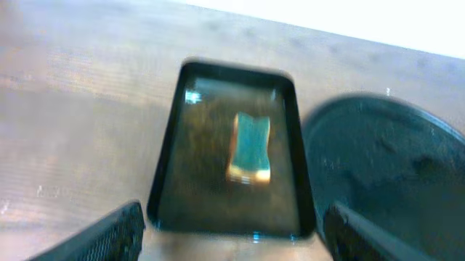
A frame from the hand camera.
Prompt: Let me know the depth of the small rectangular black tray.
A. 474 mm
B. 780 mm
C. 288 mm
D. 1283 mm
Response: C.

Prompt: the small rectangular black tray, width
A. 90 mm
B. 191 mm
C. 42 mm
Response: B.

